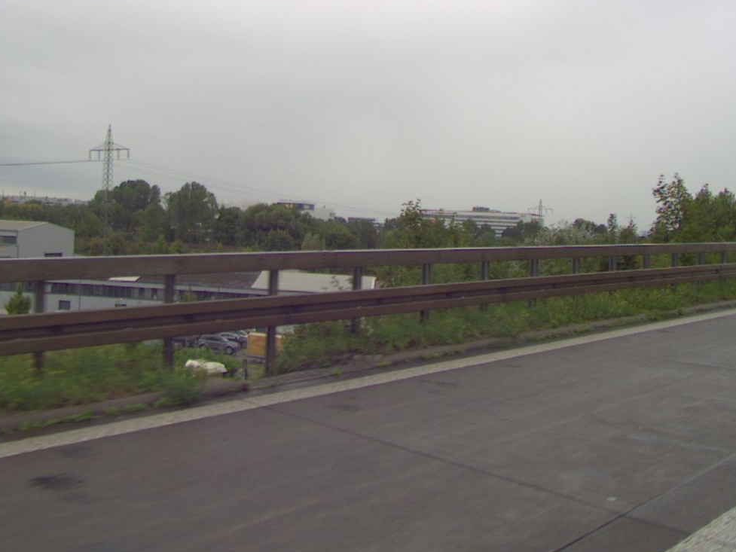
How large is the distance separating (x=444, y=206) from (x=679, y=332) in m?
14.2

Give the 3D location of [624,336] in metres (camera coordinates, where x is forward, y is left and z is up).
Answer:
(10.56, -3.36, -0.75)

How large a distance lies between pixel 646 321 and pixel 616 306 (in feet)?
1.59

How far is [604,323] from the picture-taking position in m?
11.7

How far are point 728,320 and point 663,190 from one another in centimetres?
1680

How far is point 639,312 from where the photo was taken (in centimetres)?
1293

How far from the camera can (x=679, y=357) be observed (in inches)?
351

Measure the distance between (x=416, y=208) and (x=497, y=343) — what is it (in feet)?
52.7

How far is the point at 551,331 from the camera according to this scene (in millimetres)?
10591

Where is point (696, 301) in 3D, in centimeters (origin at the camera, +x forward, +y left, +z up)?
(1482, -600, -42)

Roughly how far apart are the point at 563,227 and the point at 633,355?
68.9 metres

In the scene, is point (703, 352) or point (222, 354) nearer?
point (703, 352)

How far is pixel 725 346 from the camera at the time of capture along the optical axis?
389 inches

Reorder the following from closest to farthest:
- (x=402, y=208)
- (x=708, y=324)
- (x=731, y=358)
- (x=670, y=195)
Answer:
(x=731, y=358) → (x=708, y=324) → (x=402, y=208) → (x=670, y=195)

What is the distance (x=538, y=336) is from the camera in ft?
33.8

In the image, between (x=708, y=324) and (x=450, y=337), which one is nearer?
(x=450, y=337)

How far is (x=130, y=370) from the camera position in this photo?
185 feet

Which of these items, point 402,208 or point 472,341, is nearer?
point 472,341

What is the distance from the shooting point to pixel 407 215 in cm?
2515

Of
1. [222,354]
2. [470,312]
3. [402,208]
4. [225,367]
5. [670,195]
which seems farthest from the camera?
[222,354]

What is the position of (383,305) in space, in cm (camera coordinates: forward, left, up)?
(882, -15, -32)

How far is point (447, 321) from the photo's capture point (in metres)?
9.76

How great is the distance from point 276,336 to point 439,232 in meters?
17.1
